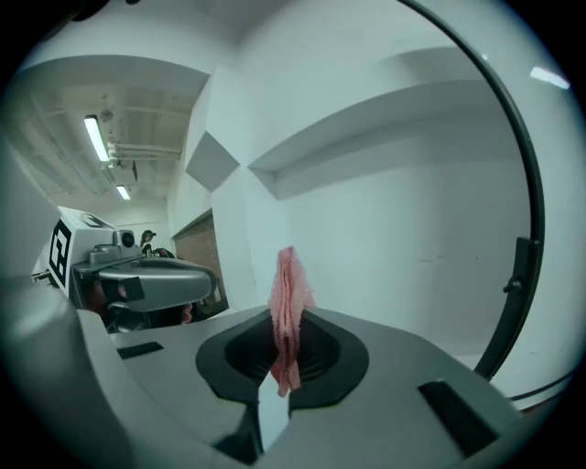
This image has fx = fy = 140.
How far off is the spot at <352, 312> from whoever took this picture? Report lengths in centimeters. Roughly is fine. 48
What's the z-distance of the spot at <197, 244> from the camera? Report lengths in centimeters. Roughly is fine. 177
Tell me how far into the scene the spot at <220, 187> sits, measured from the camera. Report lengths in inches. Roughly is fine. 26
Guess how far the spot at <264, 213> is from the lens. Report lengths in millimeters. 599
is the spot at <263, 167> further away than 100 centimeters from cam no
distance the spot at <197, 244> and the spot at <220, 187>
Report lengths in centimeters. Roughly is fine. 154
